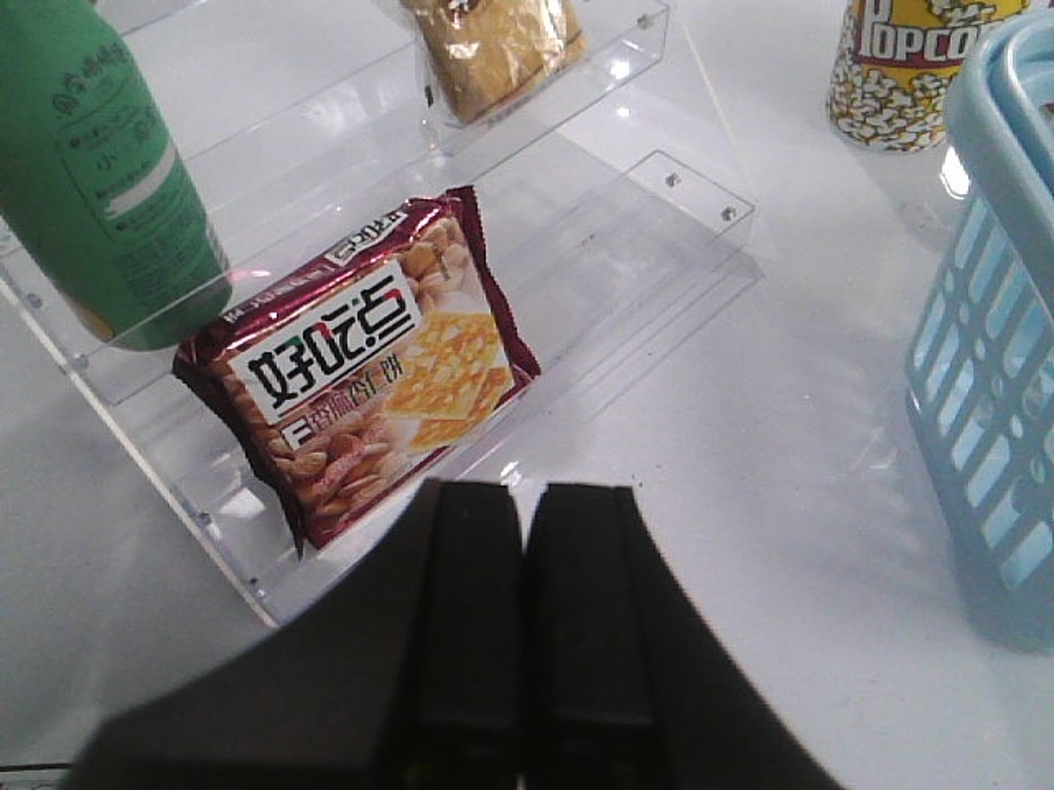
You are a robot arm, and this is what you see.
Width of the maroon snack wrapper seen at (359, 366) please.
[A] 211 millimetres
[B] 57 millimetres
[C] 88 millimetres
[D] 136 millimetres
D

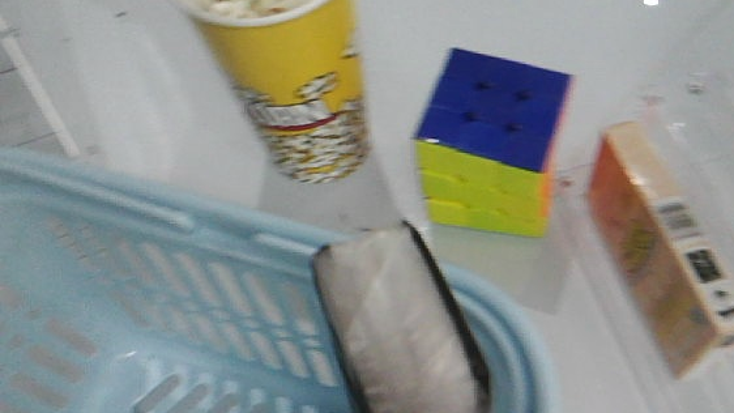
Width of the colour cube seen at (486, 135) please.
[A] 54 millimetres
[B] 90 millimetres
B

